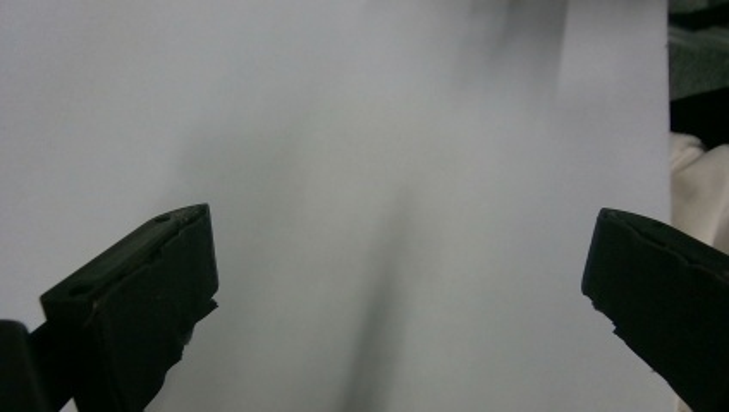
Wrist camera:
Q1. As seen in the photo, which lies farther from the camera: the surface at (243, 208) or the surface at (286, 60)?
A1. The surface at (286, 60)

Q2. Find which of the surface at (262, 79) and the surface at (557, 378) lies farther from the camera.
A2. The surface at (262, 79)

Q3. Need the closer of the surface at (296, 24) and the surface at (61, 162) to the camera.
A3. The surface at (61, 162)

Q4. Measure the straight-line distance from the surface at (262, 79) to the surface at (296, 24). A rough figure will do.
A4. Approx. 5 cm

Q5. What's the range from the camera to the surface at (138, 16)? A rough figure will do.
A5. Approx. 23 cm

Q6. Estimate the true distance between the surface at (138, 16) and the surface at (286, 60). A rough figure will do.
A6. Approx. 10 cm

Q7. How far is the surface at (61, 162) from the surface at (243, 208)? A rough figure will do.
A7. Approx. 10 cm

